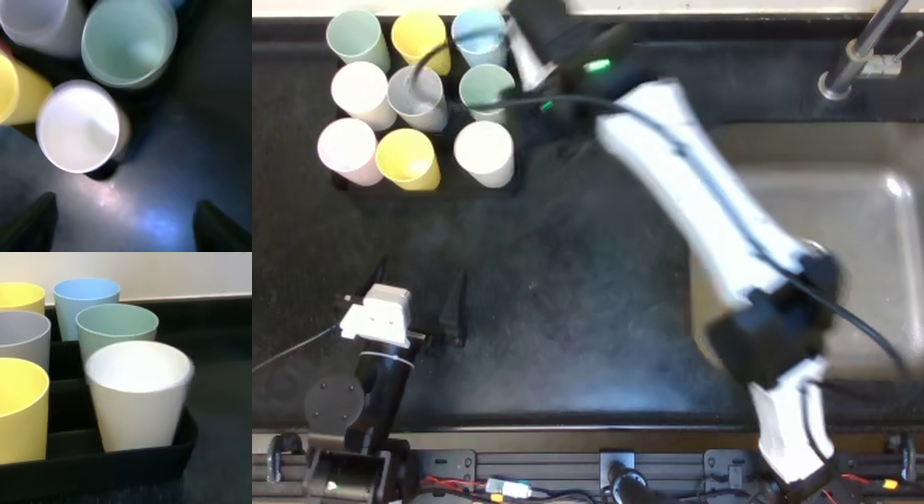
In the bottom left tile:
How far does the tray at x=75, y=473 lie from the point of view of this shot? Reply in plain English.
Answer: 10.7 inches from the camera.
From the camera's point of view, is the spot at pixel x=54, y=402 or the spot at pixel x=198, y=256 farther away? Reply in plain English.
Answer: Looks like the spot at pixel x=198, y=256.
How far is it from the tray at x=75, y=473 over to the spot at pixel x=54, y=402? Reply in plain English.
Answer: It comes to 3.2 inches.
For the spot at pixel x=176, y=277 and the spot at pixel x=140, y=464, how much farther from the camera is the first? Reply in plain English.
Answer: Something like 9.0 inches.
